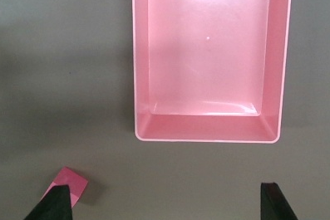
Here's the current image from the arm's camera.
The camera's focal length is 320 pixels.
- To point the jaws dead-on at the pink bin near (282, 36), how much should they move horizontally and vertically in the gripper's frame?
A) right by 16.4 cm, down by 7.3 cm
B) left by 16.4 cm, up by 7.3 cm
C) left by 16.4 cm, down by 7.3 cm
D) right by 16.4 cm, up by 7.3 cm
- D) right by 16.4 cm, up by 7.3 cm
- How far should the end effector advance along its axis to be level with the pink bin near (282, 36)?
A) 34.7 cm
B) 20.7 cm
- A) 34.7 cm
